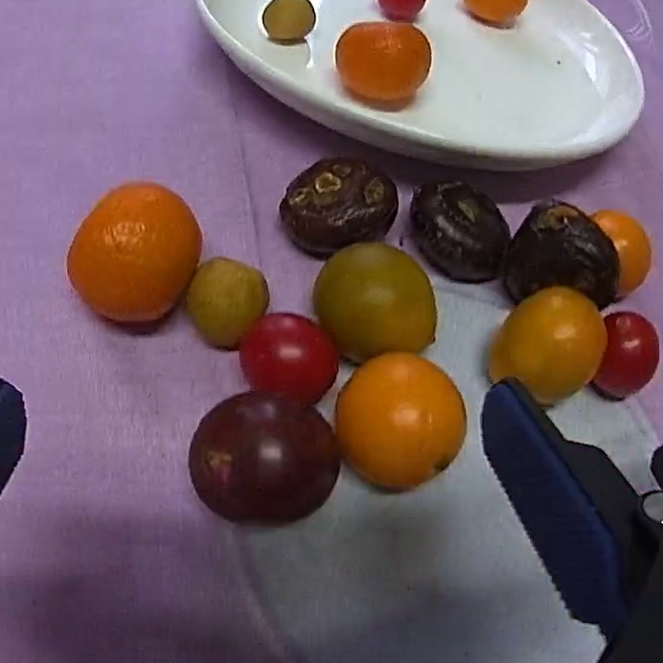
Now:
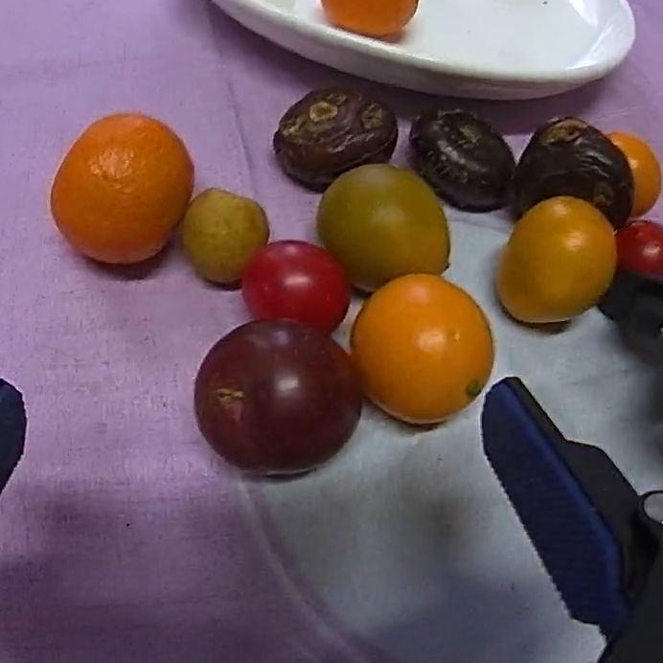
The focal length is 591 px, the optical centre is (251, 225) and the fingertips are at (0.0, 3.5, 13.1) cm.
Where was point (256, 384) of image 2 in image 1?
[243, 450]
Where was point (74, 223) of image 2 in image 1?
[87, 285]
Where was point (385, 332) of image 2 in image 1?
[365, 407]
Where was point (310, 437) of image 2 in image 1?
[290, 498]
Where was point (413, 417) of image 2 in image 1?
[386, 482]
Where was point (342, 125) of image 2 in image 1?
[344, 198]
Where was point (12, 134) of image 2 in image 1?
[34, 178]
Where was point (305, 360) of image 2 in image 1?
[288, 432]
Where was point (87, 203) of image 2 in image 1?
[100, 270]
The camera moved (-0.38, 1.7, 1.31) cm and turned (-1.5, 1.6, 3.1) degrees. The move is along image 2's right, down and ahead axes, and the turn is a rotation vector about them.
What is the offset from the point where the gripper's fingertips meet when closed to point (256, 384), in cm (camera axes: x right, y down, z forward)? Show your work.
Match in image 1: (243, 450)
Lens distortion: too large to triangulate
Depth by eye ≈ 12.4 cm
Right of the camera = (x - centre x) * depth / focal length = (256 - 251) * 12.4 / 591 = 0.1 cm
Down from the camera = (y - centre y) * depth / focal length = (384 - 225) * 12.4 / 591 = 3.3 cm
From the fingertips = (right, down, depth) - fingertips = (0.1, 3.3, 12.4) - (0.0, 3.5, 13.1) = (0.1, -0.2, -0.7) cm
Would the fingertips close on that exact spot? yes
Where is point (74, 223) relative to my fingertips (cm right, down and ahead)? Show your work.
Match in image 1: (87, 285)
Lens distortion: small
Corrected for the turn = (87, 285) rotated by (1.5, -1.6, -3.1) degrees = (73, 279)
Parallax in y = 279 - 223 = 56 px
Pixels from centre = 279 - 225 = 54 px
Depth = (focal length * move down - pixels from centre * move ahead) / parallax = (591 * 1.7 - 54 * 1.31) / 56 = (1004.7 - 70.74) / 56 = 933.96 / 56 = 16.7 cm
Right of the camera ≈ -5.2 cm
Down from the camera ≈ -0.1 cm
From the fingertips = (right, down, depth) - fingertips = (-5.2, -0.1, 16.7) - (0.0, 3.5, 13.1) = (-5.2, -3.6, 3.6) cm
Would the fingertips close on that exact spot? no
